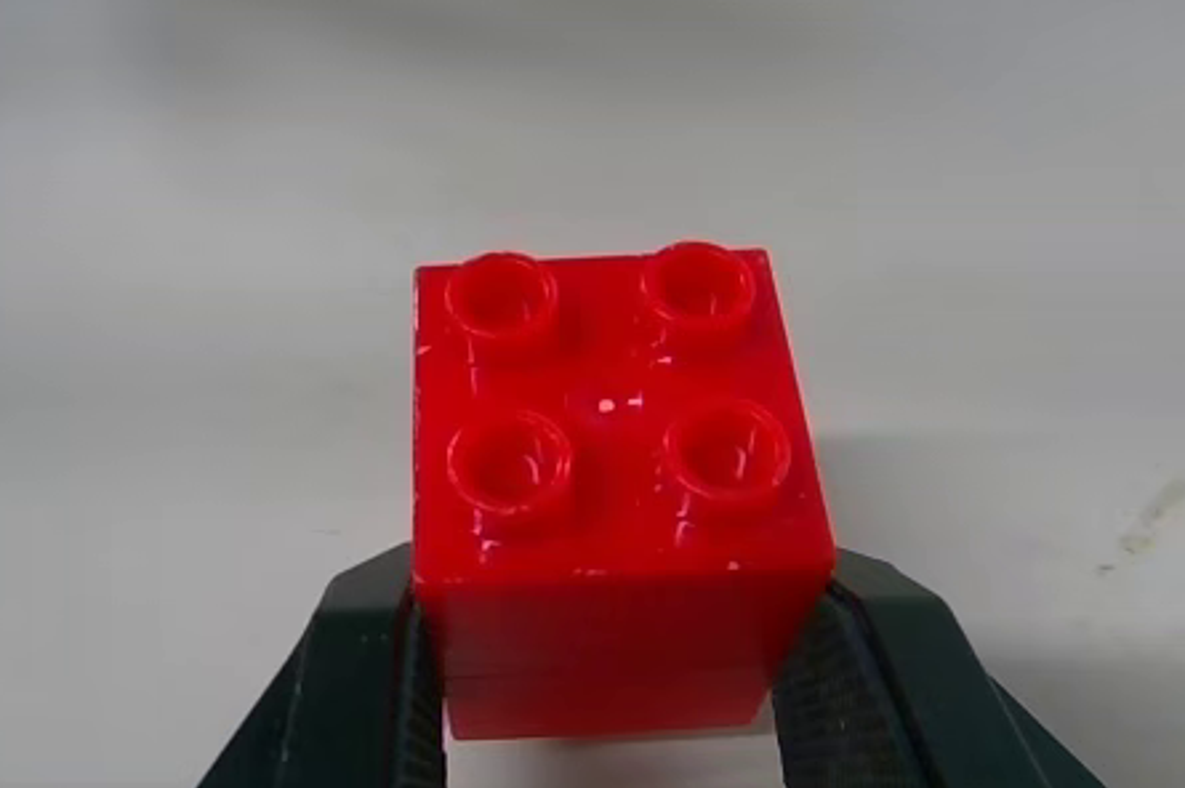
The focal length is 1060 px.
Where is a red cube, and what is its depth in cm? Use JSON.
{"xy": [619, 480], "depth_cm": 7.9}
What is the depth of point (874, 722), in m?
0.068
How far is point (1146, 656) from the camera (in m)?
0.109
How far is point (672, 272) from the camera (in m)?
0.087
